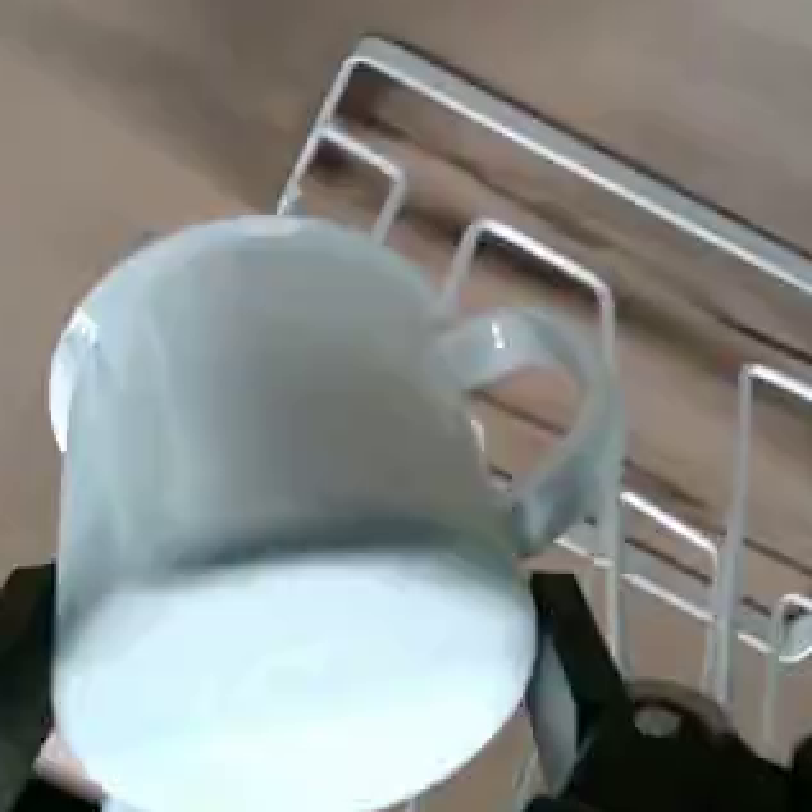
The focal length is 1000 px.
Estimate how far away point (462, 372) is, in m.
0.156
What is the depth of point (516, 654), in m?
0.132
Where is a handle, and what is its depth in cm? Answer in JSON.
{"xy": [493, 344], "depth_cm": 15.6}
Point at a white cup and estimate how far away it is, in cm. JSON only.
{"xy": [300, 623], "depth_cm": 12.4}
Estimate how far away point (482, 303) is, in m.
0.321
